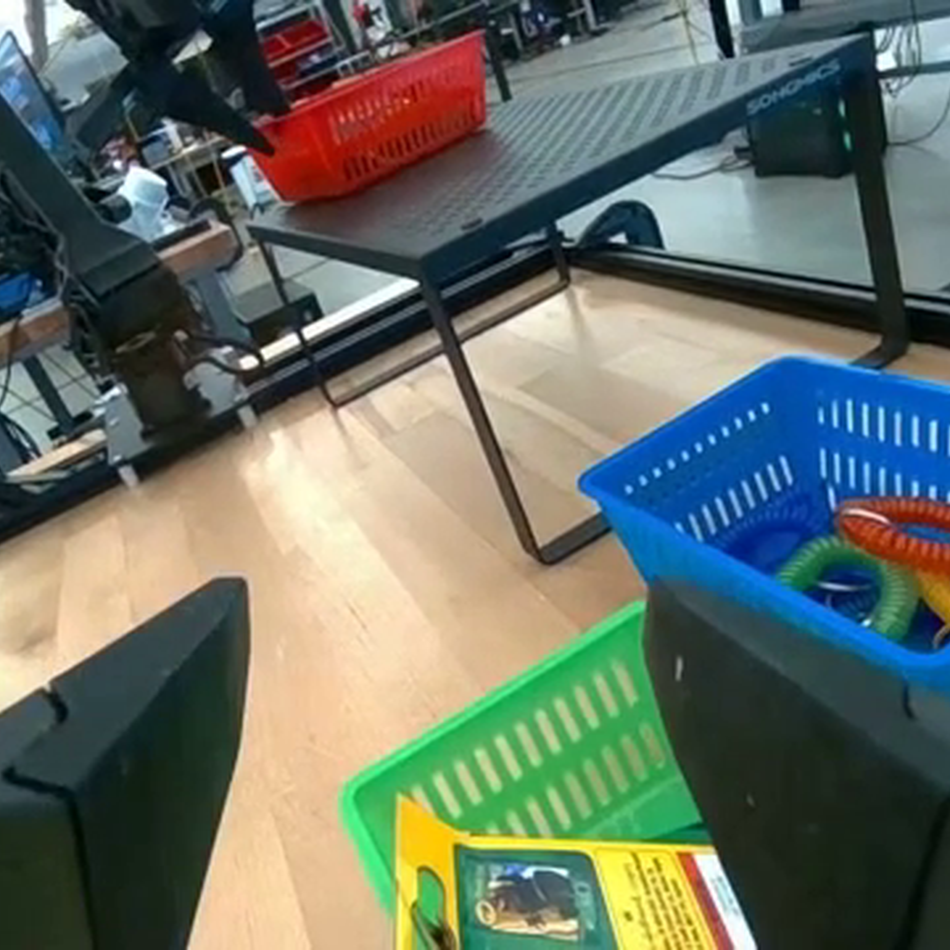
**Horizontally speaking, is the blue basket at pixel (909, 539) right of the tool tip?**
yep

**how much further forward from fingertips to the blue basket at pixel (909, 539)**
around 15.8 cm

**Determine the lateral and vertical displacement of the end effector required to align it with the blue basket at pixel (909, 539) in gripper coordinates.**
16.4 cm right; 6.4 cm down

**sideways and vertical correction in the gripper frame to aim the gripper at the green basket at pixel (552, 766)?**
4.2 cm right; 11.7 cm down

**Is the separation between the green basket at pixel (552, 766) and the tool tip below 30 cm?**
yep

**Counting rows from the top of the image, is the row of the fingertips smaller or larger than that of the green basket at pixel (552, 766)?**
smaller

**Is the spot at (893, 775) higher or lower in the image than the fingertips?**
lower

